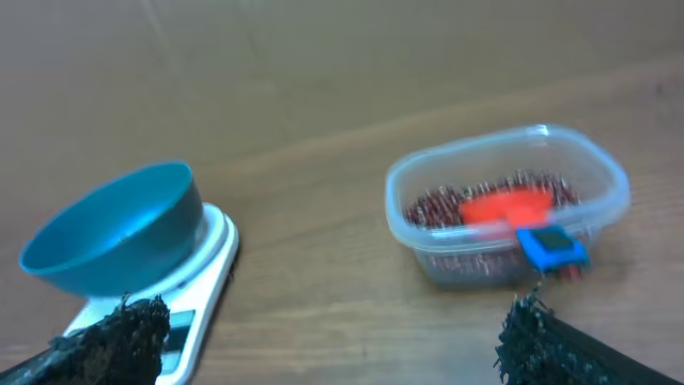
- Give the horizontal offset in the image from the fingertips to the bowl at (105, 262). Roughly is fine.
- Measured left/right from the fingertips, the bowl at (105, 262) sits 19 centimeters left.
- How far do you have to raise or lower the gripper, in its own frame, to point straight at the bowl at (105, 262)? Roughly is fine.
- For the arm to point straight at the bowl at (105, 262), its up/down shift in the gripper's frame is 10 centimeters down.
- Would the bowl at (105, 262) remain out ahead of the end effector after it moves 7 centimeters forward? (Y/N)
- Y
